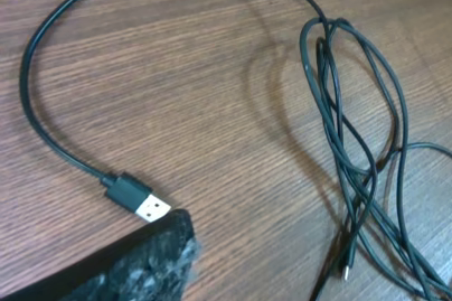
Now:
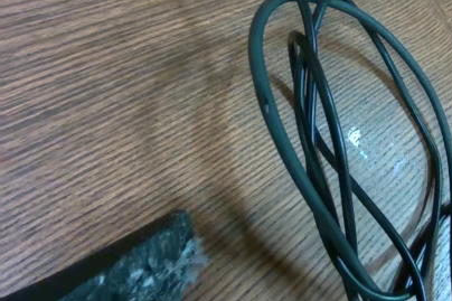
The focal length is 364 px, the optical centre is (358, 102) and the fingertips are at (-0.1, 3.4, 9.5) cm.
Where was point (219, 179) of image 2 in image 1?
[277, 107]
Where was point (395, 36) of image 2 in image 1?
[378, 49]
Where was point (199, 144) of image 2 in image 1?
[268, 90]
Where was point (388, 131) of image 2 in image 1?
[368, 100]
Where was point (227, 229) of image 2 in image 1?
[279, 131]
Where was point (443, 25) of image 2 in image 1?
[411, 46]
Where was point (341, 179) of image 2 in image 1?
[337, 116]
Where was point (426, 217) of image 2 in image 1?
[386, 150]
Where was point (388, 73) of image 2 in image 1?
[371, 69]
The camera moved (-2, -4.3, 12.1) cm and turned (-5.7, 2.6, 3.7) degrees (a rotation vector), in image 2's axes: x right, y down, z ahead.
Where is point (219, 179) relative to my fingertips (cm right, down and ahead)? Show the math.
In image 1: (277, 107)
Lens distortion: small
Without the rotation = (277, 107) rotated by (5.7, -2.6, -3.7) degrees = (259, 76)
Disparity in y = 76 - 179 = -103 px
Pixels from centre = 76 - 102 = -26 px
Depth = (focal length · move down - pixels from centre · move ahead) / disparity = (364 · (-4.3) - (-26) · 12.1) / (-103) = (-1565.2 - (-314.6)) / (-103) = -1250.6 / (-103) = 12.1 cm
Right of the camera = (x - centre x) · depth / focal length = (219 - 358) · 12.1 / 364 = -4.6 cm
Down from the camera = (y - centre y) · depth / focal length = (179 - 102) · 12.1 / 364 = 2.6 cm
From the fingertips = (right, down, depth) - fingertips = (-4.6, 2.6, 12.1) - (-0.1, 3.4, 9.5) = (-4.5, -0.8, 2.6) cm
Would the fingertips close on that exact spot? no
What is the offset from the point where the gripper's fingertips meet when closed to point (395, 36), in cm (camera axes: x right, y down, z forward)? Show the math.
In image 1: (378, 49)
Lens distortion: small
Without the rotation = (378, 49) rotated by (5.7, -2.6, -3.7) degrees = (357, 11)
Disparity in x = 357 - 395 = -38 px
Pixels from centre = 357 - 358 = -1 px
Depth = (focal length · move right - pixels from centre · move ahead) / disparity = (364 · (-2) - (-1) · 12.1) / (-38) = (-728 - (-12.1)) / (-38) = -715.9 / (-38) = 18.8 cm
Right of the camera = (x - centre x) · depth / focal length = (395 - 358) · 18.8 / 364 = 1.9 cm
Down from the camera = (y - centre y) · depth / focal length = (36 - 102) · 18.8 / 364 = -3.4 cm
From the fingertips = (right, down, depth) - fingertips = (1.9, -3.4, 18.8) - (-0.1, 3.4, 9.5) = (2.0, -6.8, 9.3) cm
Would the fingertips close on that exact spot? no
